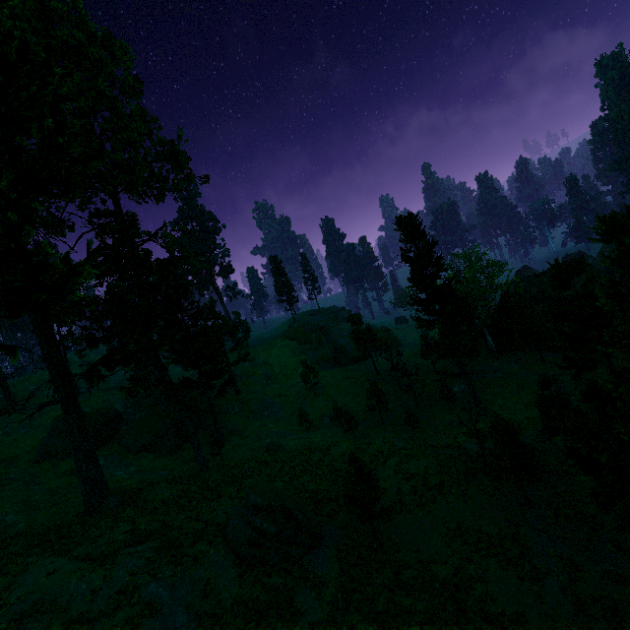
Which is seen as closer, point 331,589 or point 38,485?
point 331,589

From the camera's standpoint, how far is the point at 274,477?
2983 cm

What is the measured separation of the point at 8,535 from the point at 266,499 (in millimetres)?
22574

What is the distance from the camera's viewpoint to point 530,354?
44406 millimetres

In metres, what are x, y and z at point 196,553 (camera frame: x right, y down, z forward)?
(-7.20, 14.49, 19.12)

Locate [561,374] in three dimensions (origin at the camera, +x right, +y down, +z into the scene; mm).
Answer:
(28475, 6877, 36375)

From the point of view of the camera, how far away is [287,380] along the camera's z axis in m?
59.6

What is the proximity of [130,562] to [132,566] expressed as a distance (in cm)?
34

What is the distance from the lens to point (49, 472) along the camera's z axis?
34.2 meters

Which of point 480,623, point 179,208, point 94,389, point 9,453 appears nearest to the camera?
point 480,623

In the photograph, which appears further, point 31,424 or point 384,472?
point 31,424

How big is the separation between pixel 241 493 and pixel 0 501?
22.8 metres

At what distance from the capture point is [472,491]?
23.4 metres

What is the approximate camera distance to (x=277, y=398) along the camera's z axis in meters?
50.9

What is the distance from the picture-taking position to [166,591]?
16797 mm

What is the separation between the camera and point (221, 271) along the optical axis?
76688 mm

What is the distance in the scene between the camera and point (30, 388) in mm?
58375

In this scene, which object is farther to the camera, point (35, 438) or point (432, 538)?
point (35, 438)

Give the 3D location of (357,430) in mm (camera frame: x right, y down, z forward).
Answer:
(5433, 14676, 39969)

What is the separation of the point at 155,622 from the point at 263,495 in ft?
25.7

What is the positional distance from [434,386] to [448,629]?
3437 centimetres

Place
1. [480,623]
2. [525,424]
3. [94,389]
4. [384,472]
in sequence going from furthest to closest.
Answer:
[94,389] > [525,424] > [384,472] > [480,623]

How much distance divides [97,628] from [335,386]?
40.0 metres
